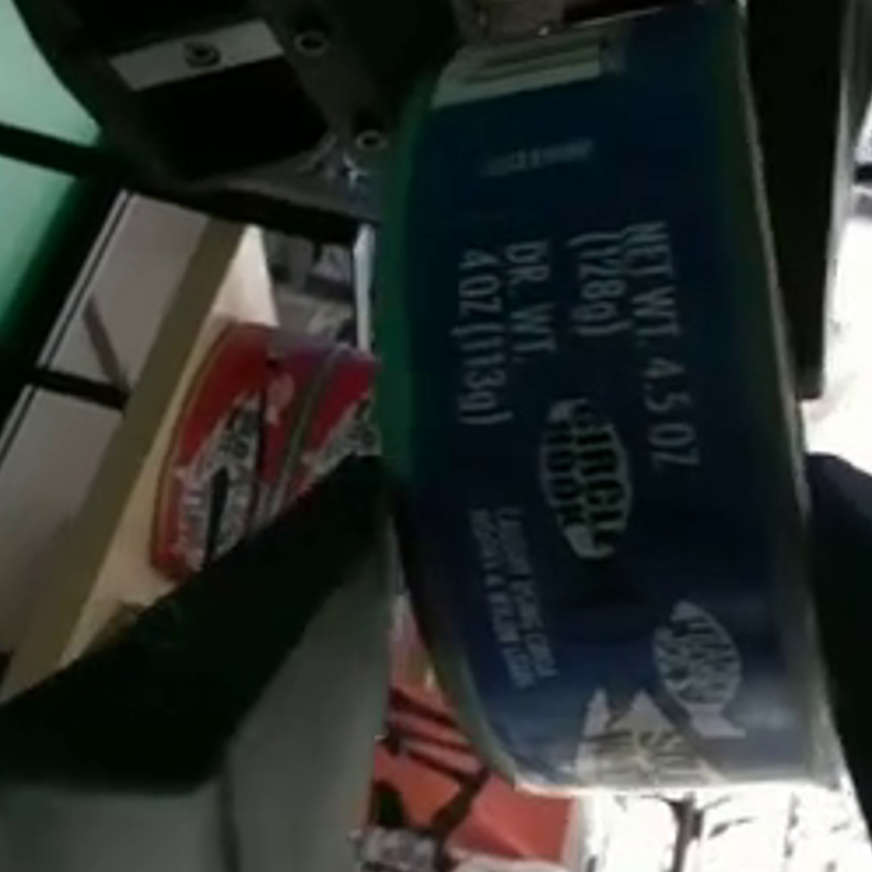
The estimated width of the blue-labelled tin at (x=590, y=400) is 0.03 metres.
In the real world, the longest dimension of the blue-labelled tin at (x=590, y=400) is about 0.07 metres.
